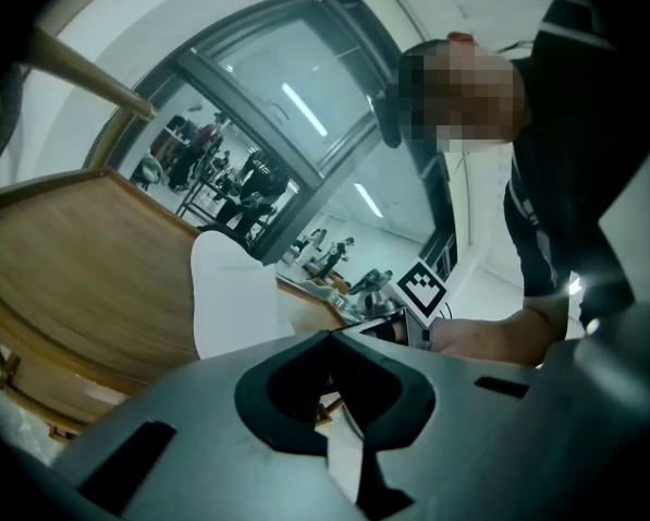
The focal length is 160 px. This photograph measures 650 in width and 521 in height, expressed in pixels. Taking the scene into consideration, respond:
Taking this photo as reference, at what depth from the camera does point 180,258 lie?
0.609 feet

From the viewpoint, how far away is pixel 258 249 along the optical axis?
80.6cm

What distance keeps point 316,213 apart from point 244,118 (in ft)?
1.715

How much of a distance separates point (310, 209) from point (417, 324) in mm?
696

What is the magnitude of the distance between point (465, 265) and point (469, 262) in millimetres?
99

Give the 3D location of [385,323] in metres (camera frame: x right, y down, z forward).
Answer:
(0.067, 0.070, 0.170)

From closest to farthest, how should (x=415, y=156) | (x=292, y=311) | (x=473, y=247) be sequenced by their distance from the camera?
1. (x=292, y=311)
2. (x=415, y=156)
3. (x=473, y=247)

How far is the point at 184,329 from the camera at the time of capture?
0.127m

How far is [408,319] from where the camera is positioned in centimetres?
16.1

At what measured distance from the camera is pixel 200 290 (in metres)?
0.176

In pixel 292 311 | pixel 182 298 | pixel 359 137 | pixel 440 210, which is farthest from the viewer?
pixel 440 210

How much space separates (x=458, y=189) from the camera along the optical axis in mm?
1388

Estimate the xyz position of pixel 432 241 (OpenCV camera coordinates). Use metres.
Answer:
(1.392, -0.237, 1.889)

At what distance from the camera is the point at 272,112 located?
526mm

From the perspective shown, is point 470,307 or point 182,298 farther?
point 470,307

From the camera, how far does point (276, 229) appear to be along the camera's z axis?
2.600 ft

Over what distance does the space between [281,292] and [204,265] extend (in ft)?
0.629

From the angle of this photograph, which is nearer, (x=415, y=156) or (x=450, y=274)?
(x=415, y=156)

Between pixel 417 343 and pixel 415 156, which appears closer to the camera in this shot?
pixel 417 343

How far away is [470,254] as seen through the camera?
2.224 meters

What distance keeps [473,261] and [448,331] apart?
306.7 centimetres

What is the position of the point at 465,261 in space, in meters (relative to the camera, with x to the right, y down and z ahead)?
(2.338, 0.030, 2.247)

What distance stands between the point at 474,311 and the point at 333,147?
344.4 cm
